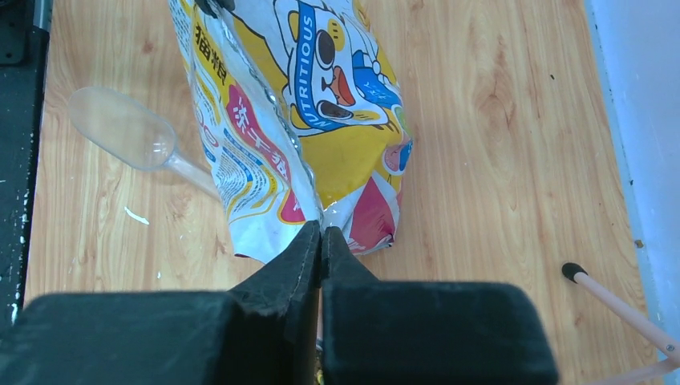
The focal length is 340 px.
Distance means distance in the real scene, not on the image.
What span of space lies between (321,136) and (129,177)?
0.299 m

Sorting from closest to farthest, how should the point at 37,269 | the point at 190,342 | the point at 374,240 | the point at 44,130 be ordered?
the point at 190,342 → the point at 374,240 → the point at 37,269 → the point at 44,130

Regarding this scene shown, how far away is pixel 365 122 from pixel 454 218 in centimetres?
24.0

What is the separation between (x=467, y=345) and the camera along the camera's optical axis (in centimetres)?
3.1

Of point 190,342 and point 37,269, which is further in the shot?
point 37,269

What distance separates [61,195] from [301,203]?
1.155 ft

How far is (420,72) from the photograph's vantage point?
0.443 metres

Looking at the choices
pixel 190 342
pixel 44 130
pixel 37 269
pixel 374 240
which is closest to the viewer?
pixel 190 342

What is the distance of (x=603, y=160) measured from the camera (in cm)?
44.0

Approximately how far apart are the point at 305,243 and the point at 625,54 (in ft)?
1.816

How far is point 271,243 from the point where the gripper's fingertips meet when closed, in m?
0.042

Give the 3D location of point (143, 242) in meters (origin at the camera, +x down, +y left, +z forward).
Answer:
(0.058, 0.215, 0.380)

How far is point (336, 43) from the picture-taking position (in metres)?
0.250

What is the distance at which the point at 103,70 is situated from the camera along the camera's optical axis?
0.413 m

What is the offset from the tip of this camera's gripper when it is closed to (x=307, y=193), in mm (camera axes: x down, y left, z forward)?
(-16, 9, 26)

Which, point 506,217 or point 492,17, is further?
point 492,17

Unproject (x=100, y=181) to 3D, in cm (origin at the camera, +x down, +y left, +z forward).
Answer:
(-1.0, 26.9, 38.9)

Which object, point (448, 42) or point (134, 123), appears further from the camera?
point (448, 42)

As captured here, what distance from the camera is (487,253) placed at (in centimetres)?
40.7

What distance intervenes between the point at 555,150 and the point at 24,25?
66.9 cm

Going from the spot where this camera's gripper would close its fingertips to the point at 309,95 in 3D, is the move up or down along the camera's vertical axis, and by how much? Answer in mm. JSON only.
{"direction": "up", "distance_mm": 80}

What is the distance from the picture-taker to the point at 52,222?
377 mm

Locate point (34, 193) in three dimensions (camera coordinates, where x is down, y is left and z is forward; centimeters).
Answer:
(0.4, 34.0, 38.3)

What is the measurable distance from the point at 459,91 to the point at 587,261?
260mm

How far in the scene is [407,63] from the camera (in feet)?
1.456

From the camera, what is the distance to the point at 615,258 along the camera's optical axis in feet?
1.372

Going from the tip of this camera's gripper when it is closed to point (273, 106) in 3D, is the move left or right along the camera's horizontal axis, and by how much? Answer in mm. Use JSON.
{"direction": "left", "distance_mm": 25}
